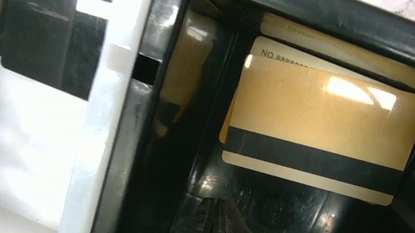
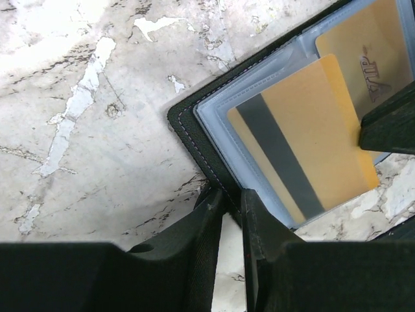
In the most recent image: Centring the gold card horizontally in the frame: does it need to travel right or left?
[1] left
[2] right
[1] left
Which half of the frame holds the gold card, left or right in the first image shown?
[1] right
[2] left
[1] right
